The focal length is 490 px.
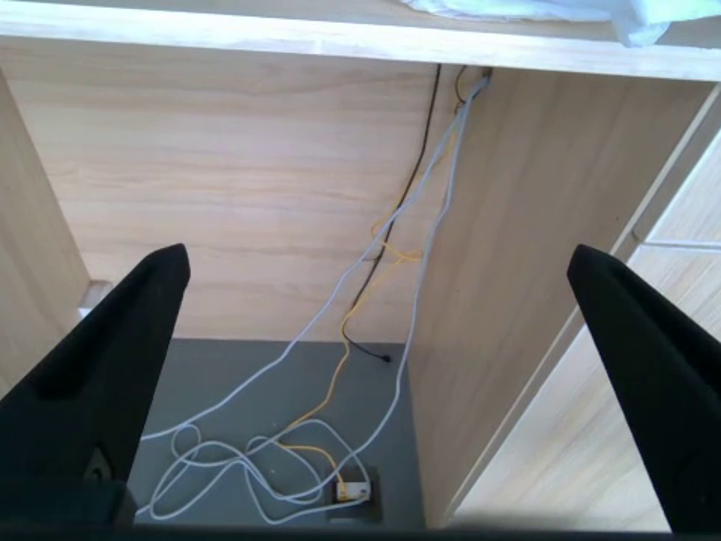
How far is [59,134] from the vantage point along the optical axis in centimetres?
84.8

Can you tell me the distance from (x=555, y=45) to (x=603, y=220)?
216 mm

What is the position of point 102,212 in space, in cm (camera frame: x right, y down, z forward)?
(-50.2, -11.2, 96.7)

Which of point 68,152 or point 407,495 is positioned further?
point 407,495

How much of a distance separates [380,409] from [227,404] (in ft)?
1.147

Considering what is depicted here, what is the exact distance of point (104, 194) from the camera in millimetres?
936

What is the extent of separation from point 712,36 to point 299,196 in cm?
72.9

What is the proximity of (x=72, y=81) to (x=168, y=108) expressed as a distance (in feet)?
0.485

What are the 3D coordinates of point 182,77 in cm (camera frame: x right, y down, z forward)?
(-28.2, -30.4, 79.2)

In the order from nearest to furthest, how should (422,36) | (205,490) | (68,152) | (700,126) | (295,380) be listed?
(422,36), (700,126), (68,152), (205,490), (295,380)

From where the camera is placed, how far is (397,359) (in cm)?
123.6

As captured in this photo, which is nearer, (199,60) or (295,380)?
(199,60)

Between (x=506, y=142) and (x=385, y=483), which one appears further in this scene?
(x=385, y=483)

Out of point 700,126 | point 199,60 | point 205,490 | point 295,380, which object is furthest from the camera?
point 295,380

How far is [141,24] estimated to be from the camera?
0.874 ft

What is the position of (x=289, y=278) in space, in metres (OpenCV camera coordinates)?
(-0.158, 0.020, 1.104)

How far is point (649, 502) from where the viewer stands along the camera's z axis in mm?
804

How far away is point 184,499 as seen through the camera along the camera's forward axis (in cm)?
100.5

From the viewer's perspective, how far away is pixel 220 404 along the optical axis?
3.706 feet

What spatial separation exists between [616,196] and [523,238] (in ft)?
0.594

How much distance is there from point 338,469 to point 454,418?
34.1 cm

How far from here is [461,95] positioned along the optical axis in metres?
0.787

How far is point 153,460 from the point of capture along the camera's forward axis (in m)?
1.045
